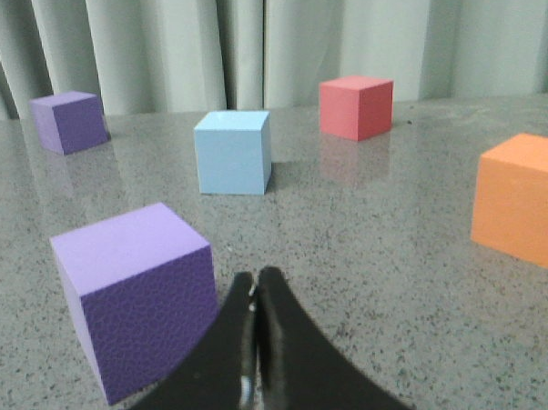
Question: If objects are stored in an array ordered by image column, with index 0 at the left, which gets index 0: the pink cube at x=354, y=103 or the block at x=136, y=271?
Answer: the block

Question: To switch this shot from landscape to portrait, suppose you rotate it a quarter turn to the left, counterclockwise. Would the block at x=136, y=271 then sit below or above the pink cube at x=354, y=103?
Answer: below

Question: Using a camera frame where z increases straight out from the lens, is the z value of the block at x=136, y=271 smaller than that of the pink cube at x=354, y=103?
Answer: yes

